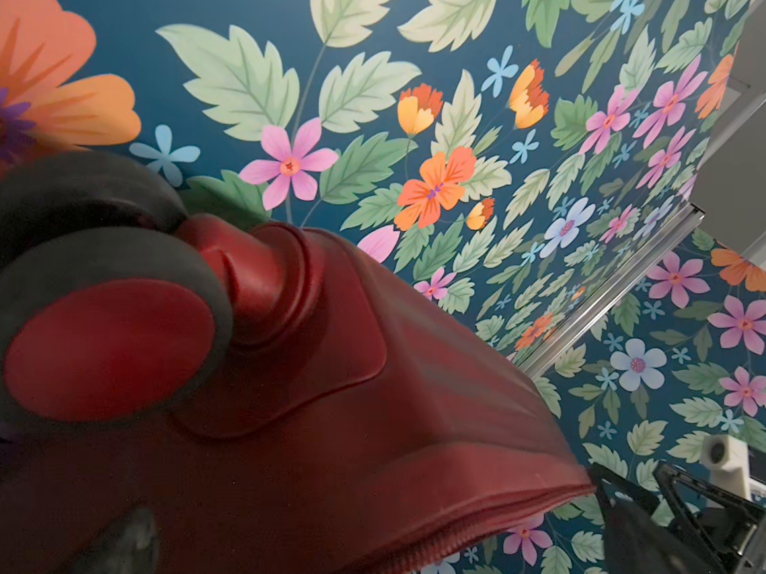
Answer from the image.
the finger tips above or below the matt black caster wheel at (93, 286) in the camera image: below
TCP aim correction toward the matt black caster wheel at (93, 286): left 7cm, up 4cm
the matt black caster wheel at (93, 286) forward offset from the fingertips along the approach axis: 3cm
